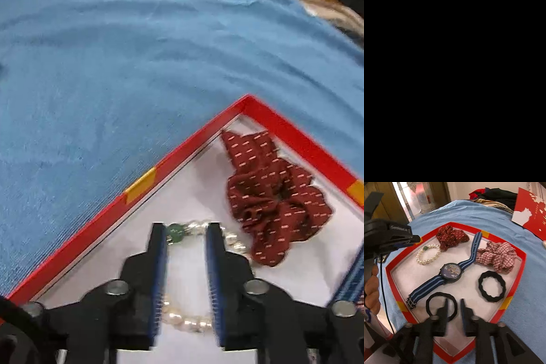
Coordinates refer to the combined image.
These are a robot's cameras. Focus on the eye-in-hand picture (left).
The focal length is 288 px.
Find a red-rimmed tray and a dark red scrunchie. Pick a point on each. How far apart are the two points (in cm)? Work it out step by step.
Red-rimmed tray: pixel (304, 140), depth ≈ 23.6 cm
Dark red scrunchie: pixel (271, 200), depth ≈ 17.7 cm
Difference in the image plane ≈ 6.3 cm
Depth difference = 23.6 − 17.7 = 5.9 cm
Total distance = √(difference in the image plane² + depth difference²) = √(6.3² + 5.9²) = 8.6 cm
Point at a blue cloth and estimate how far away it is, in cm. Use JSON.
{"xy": [97, 56], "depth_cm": 25.7}
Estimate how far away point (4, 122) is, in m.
0.188
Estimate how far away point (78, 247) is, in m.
0.142
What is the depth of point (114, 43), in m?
0.274
